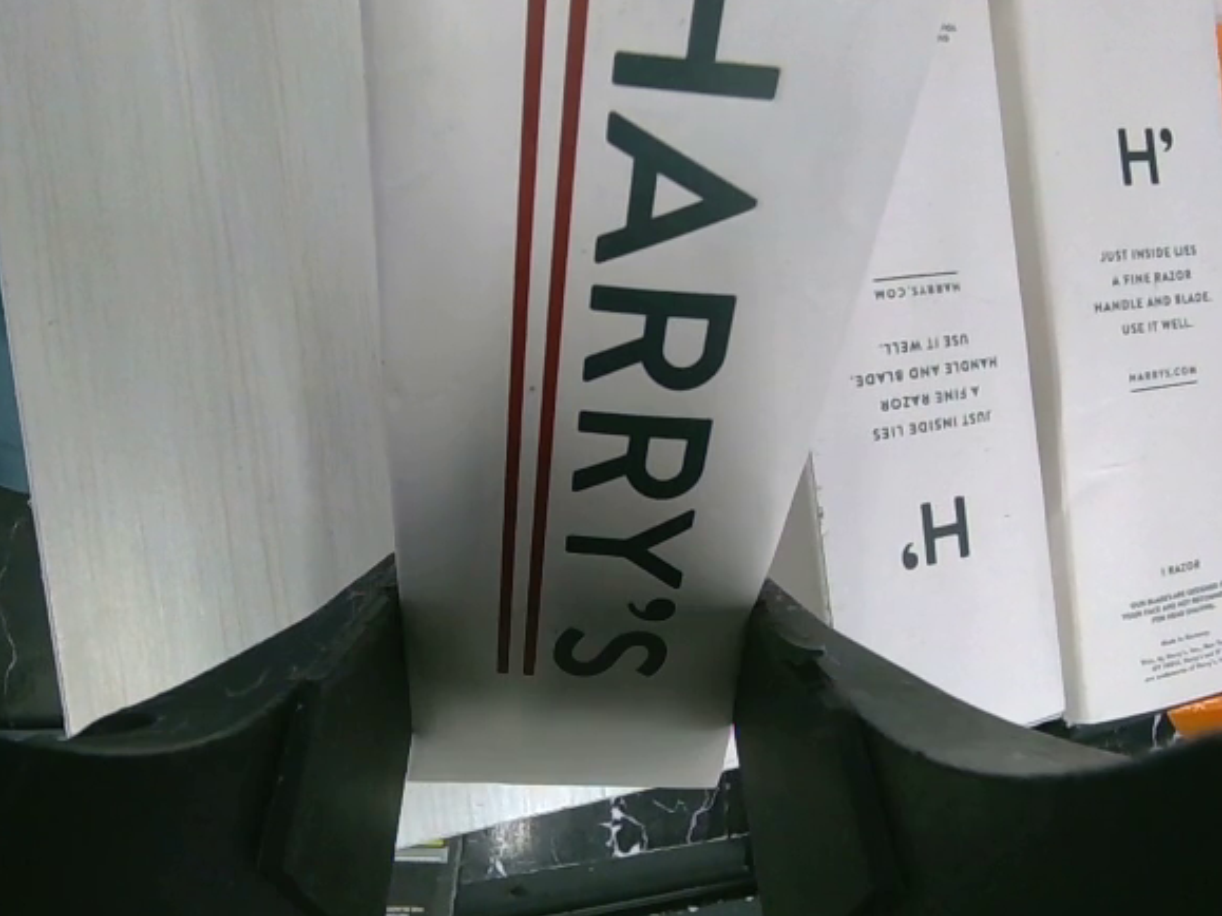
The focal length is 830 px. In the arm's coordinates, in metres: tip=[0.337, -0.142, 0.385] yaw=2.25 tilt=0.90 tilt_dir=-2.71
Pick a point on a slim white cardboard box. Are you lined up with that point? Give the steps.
Slim white cardboard box: pixel (1106, 39)
Where the gripper would land if lowered straight down: (581, 574)
Offset right in the picture ~ 0.110 m
Offset up in the picture ~ 0.111 m
Picture right, in the arm's axes = (cos(yaw), sin(yaw)) = (cos(2.25), sin(2.25)) = (-0.628, 0.778)
Picture up, in the arm's axes = (-sin(yaw), cos(yaw)) = (-0.778, -0.628)
Move = offset right * picture right + offset up * picture up = 0.110 * (-0.628, 0.778) + 0.111 * (-0.778, -0.628) = (-0.155, 0.016) m
Goal = tip + move = (0.337, -0.142) + (-0.155, 0.016) = (0.182, -0.126) m
Length of the move = sqrt((-0.155)**2 + 0.016**2) = 0.156 m
Lined up (within 0.02 m)? 0.156 >= 0.02, so no
